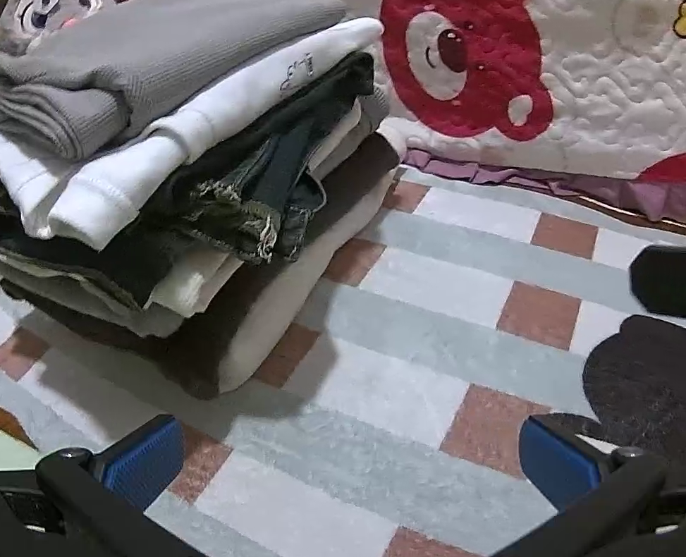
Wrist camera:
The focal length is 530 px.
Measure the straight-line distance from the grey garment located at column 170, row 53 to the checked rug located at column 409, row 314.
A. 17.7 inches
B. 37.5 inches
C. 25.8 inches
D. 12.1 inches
D
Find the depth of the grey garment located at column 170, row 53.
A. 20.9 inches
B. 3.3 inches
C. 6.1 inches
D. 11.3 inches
D
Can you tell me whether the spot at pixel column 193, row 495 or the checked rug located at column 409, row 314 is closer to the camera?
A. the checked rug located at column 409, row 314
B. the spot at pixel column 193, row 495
B
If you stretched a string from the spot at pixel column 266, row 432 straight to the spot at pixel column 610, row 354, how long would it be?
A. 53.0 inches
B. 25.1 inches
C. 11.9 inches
C
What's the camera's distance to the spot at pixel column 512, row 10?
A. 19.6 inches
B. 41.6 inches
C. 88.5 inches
A
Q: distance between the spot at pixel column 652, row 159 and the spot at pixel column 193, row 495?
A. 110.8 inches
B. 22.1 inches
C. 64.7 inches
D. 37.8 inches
B
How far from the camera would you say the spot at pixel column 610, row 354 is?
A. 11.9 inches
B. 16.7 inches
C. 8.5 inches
B
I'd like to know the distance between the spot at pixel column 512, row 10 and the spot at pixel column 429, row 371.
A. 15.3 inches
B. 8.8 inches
A
